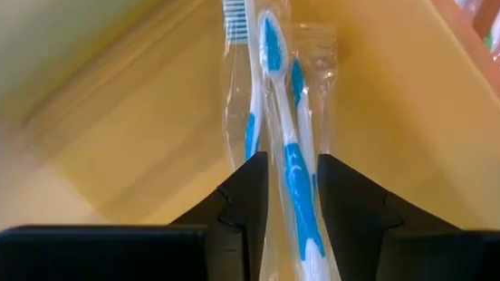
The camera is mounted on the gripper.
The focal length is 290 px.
The TCP must translate sideways to align with the blue-bristled toothbrush at pixel (272, 41), by 0.8 centimeters to the left.
Measured along the approach axis, the fingertips are short of the blue-bristled toothbrush at pixel (272, 41) by 4.1 centimeters.
For the arm to point straight at the blue-bristled toothbrush at pixel (272, 41), its up/down shift in the gripper's own frame is 4.4 centimeters up.
